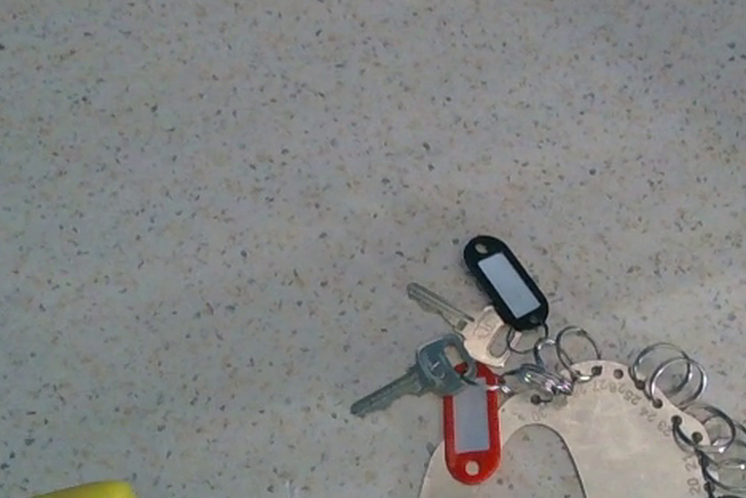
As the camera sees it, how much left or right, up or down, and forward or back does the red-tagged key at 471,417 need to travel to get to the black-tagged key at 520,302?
2.2 cm right, 4.6 cm up, 1.6 cm forward
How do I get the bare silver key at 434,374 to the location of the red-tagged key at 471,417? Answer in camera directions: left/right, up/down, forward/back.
1.5 cm right, 1.7 cm down, 0.6 cm back
